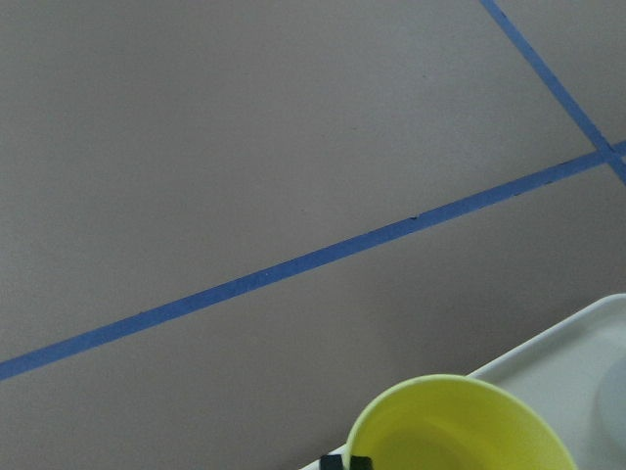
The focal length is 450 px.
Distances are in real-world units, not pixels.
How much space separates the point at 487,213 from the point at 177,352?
7.73 inches

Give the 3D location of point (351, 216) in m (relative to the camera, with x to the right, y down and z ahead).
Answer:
(0.023, -0.013, 0.278)

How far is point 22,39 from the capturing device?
360mm

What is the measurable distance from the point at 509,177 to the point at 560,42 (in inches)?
5.09

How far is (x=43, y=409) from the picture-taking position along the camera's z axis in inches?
9.35

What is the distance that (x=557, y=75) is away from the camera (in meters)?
0.318

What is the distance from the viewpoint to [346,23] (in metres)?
0.350

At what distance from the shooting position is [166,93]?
1.076ft

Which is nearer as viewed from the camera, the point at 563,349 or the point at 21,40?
the point at 563,349

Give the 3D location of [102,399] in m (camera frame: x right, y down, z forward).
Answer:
(-0.111, 0.085, 0.239)

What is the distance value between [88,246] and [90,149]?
0.243ft

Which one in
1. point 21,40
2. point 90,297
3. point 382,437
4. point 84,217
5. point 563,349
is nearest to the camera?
point 382,437

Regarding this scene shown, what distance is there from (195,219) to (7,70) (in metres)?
0.208

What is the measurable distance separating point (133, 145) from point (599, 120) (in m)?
0.312

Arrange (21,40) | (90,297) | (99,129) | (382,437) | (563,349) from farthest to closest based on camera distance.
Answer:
(21,40) > (99,129) > (90,297) > (563,349) > (382,437)

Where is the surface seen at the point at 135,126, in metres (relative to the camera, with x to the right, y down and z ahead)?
(-0.124, -0.077, 0.316)

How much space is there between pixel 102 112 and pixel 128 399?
0.658ft

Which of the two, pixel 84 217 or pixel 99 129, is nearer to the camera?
pixel 84 217

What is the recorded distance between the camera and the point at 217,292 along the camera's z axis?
261 mm

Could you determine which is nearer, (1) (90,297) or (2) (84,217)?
(1) (90,297)

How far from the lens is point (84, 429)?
0.232 metres

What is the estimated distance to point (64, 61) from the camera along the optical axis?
1.138 feet

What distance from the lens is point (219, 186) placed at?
0.957 ft
